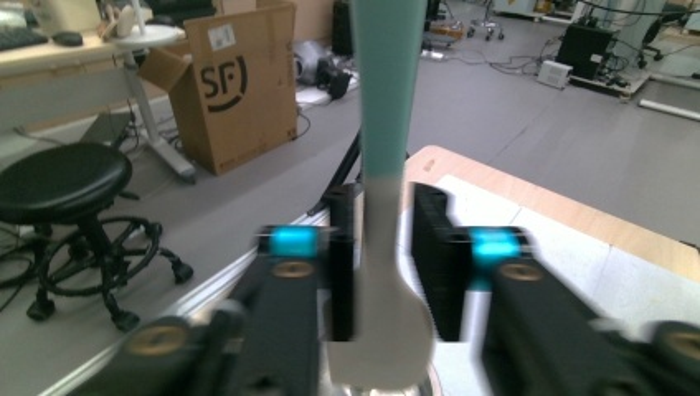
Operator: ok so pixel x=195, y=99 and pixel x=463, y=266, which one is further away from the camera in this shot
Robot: pixel x=195, y=99
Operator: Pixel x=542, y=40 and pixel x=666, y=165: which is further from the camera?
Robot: pixel x=542, y=40
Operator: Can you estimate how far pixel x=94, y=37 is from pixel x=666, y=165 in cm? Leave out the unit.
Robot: 273
